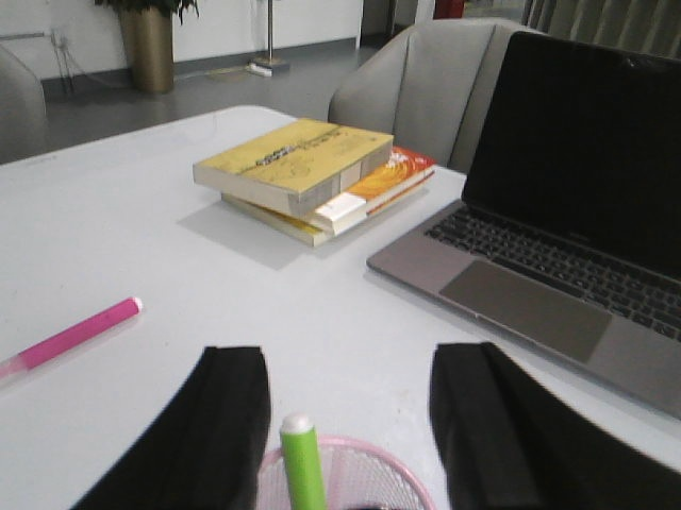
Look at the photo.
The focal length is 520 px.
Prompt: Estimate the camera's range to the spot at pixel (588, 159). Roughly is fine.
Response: 23 inches

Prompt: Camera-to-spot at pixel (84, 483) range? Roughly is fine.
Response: 13 inches

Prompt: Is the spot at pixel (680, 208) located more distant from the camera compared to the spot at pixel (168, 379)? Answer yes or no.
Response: yes

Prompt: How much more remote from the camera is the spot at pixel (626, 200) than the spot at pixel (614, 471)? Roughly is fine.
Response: 19 inches

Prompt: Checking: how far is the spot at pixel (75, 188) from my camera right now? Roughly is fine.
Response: 25 inches

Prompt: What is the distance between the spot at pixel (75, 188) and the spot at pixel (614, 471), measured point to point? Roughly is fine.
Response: 26 inches

